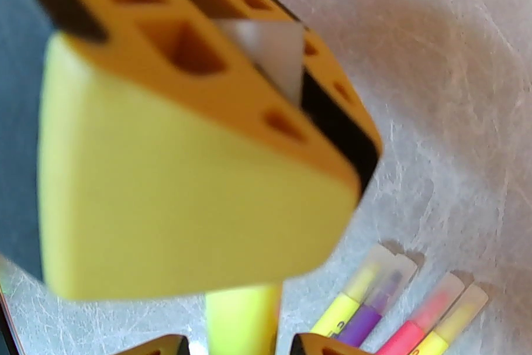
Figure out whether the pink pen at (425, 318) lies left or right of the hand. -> Right
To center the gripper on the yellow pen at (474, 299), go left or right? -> Right
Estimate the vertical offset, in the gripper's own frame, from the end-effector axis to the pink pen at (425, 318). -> Down: 8.5 cm
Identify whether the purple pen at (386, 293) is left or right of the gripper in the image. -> Right
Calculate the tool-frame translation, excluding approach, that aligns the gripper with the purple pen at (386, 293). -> Right: 8.8 cm / down: 8.3 cm
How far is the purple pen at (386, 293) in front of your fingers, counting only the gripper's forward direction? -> 8.3 cm
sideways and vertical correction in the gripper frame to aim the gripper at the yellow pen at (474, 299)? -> Right: 13.4 cm / down: 7.1 cm
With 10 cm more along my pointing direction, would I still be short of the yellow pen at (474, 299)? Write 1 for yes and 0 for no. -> 0
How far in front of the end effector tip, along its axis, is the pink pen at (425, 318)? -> 6.1 cm
